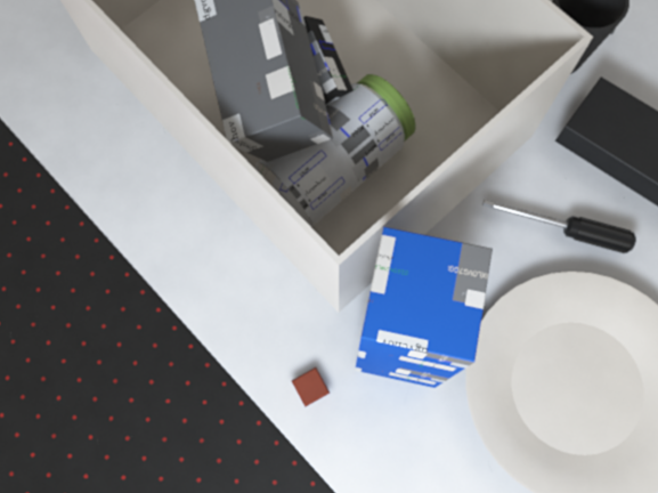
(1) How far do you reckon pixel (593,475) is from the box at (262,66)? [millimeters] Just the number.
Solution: 432
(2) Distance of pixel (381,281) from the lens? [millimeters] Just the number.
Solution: 447
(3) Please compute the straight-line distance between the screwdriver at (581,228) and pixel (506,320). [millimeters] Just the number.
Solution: 110
